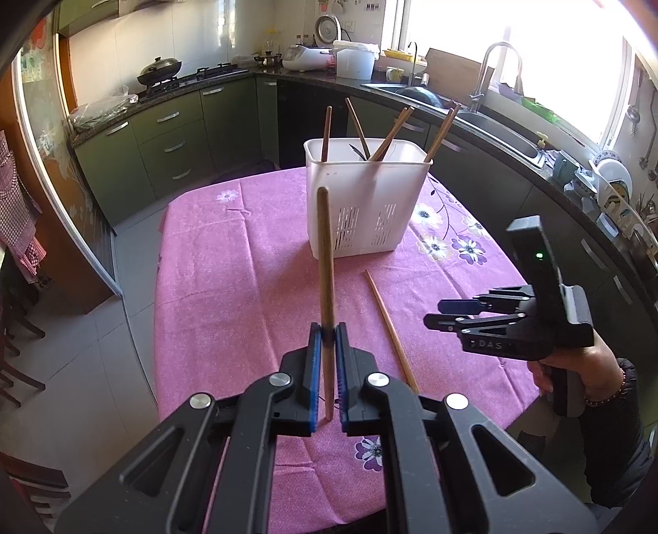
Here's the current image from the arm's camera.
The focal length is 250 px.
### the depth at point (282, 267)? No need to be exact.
~35 cm

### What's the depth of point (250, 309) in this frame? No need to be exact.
~31 cm

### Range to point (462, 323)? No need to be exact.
~21 cm

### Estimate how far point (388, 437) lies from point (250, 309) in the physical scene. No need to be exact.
~27 cm

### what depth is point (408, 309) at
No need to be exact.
~32 cm

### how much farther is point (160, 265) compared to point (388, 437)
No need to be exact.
~28 cm

